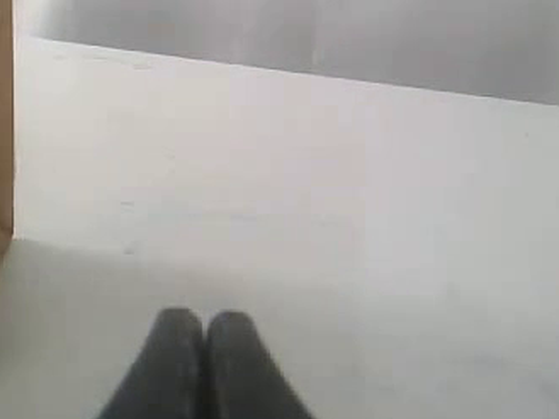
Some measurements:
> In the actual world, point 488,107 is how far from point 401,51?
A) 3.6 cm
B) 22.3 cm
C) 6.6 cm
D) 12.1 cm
D
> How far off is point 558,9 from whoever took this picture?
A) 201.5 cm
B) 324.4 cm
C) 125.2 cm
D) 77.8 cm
D
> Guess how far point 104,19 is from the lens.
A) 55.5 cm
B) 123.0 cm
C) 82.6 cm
C
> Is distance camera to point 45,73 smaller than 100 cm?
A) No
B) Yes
B
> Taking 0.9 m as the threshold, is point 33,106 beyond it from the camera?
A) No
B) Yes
A
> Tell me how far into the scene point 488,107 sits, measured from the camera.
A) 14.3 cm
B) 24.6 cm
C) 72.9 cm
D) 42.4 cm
C
